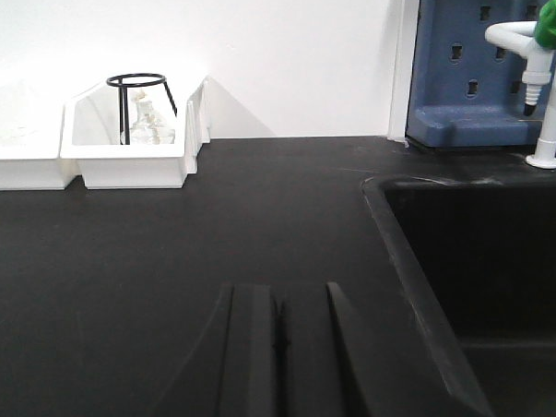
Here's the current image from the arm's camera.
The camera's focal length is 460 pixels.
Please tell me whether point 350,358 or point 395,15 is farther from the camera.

Point 395,15.

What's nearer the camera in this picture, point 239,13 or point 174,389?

Point 174,389.

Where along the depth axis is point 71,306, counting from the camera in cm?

39.7 centimetres.

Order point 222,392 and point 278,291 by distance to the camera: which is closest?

Point 222,392.

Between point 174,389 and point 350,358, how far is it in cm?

3.1 centimetres.

